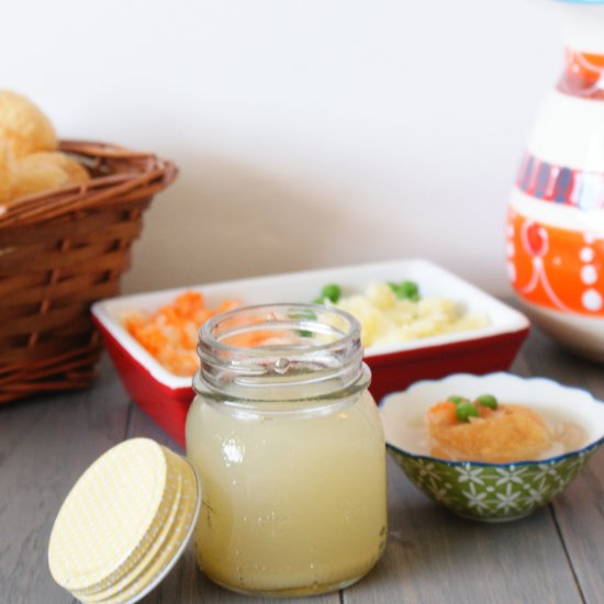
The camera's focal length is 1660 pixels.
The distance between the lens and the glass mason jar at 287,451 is 62.0 cm.
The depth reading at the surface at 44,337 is 80.2 cm.
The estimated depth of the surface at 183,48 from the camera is 89.6 cm.
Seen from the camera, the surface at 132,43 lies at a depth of 89.3 cm.
